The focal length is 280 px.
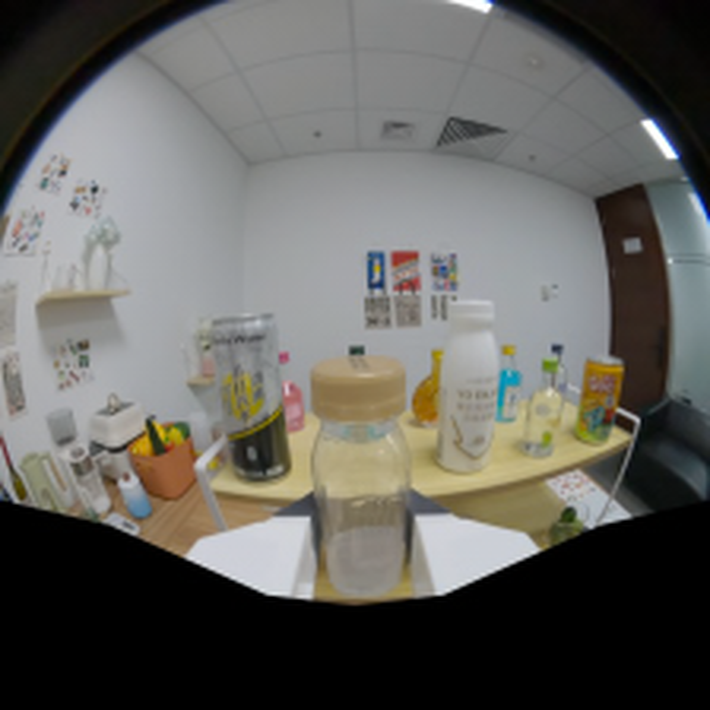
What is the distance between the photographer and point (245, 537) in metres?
0.073

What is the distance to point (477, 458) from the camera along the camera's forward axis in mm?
211

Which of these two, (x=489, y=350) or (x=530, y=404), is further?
(x=530, y=404)

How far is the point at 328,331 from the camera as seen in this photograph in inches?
79.91

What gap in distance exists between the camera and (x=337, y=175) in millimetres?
1847

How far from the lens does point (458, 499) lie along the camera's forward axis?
194 millimetres

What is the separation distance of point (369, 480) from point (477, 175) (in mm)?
2544

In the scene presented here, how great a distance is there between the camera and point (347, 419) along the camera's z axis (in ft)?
0.295

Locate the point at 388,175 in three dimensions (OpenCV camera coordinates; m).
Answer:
(0.261, -1.431, 1.837)

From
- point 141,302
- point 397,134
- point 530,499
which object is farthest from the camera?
point 397,134

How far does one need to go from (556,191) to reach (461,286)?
162.0 cm

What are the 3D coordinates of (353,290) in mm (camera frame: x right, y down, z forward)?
(-13, -488, 1981)

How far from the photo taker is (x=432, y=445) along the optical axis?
0.912ft

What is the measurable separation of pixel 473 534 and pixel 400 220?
214.3 cm

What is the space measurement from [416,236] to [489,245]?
0.609 metres

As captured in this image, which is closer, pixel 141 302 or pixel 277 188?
pixel 141 302

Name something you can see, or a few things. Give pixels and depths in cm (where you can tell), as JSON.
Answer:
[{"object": "orange can", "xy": [600, 397]}, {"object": "white bottle", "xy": [467, 388], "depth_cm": 20.4}, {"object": "orange basket", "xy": [160, 467], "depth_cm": 54.0}, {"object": "tall silver-and-black can", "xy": [245, 416], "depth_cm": 19.9}, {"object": "yellow table", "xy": [477, 477], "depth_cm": 20.9}, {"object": "pink bottle", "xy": [293, 404], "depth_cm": 32.2}]

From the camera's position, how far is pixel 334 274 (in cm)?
196.7
